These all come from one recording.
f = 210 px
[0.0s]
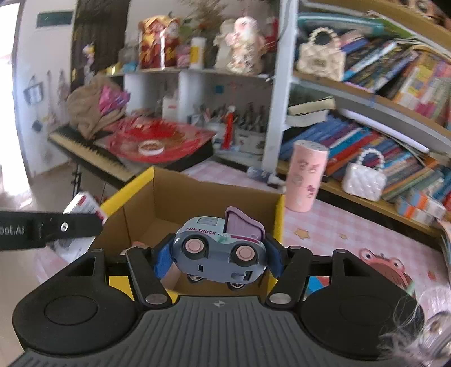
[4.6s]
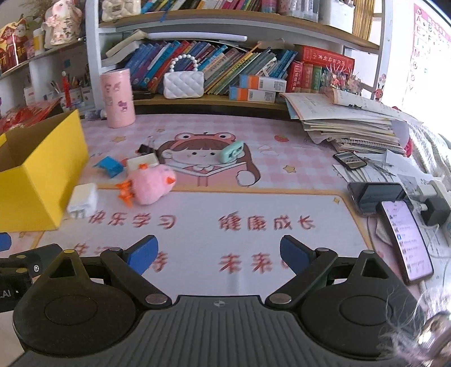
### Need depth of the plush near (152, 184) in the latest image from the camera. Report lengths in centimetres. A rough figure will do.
29 centimetres.

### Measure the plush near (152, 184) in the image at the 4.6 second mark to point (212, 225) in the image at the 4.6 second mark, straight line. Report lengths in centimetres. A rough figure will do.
10 centimetres or so.

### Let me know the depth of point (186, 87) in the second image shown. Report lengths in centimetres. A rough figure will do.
The depth is 59 centimetres.

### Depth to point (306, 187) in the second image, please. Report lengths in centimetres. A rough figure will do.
About 35 centimetres from the camera.

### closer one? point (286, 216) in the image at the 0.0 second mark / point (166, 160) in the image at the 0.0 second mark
Should be point (286, 216) in the image at the 0.0 second mark.

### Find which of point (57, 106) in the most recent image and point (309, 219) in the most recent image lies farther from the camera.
That's point (57, 106) in the most recent image.

